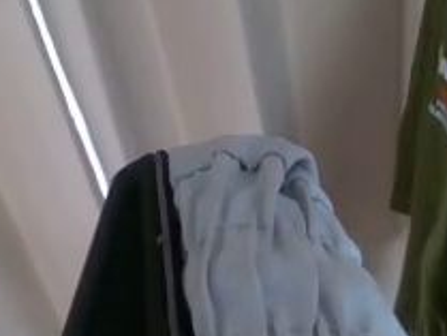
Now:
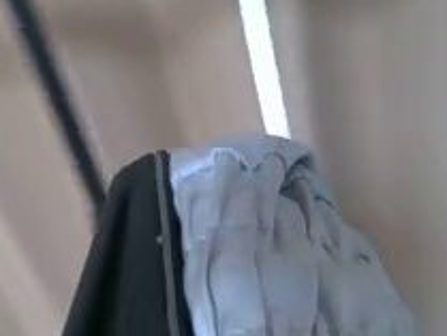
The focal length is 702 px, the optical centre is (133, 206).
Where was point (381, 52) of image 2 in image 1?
[164, 10]
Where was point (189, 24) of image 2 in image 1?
out of view
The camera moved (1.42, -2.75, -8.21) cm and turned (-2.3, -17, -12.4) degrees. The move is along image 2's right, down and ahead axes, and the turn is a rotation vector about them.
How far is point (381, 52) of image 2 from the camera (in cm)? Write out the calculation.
Same point in image 1: (164, 10)
Lens distortion: small
With the camera's turn undone = (164, 10) rotated by (2.3, 17, 12.4) degrees = (432, 0)
Disparity in y = 0 - 52 = -52 px
Pixels from centre = 0 - 206 = -206 px
Depth = (focal length · move down - pixels from centre · move ahead) / disparity = (702 · (-2.75) - (-206) · (-8.21)) / (-52) = (-1930.5 - 1691.26) / (-52) = -3621.76 / (-52) = 69.6 cm
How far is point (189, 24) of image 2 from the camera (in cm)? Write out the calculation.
Same point in image 1: out of view, so can't triangulate
Depth ≈ 69.6 cm
